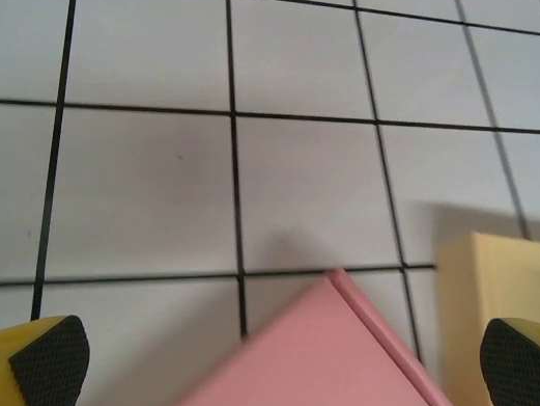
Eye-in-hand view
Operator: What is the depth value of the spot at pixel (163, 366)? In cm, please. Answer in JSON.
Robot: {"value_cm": 20.4}
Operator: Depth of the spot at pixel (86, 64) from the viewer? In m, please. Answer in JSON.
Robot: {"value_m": 0.244}
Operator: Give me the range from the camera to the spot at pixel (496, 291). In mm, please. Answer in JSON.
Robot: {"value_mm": 212}
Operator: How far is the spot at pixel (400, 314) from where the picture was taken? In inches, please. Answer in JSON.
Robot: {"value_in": 9.4}
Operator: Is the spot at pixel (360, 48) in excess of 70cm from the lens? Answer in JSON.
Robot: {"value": false}
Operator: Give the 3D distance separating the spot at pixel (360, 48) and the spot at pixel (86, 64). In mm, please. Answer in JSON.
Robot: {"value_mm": 188}
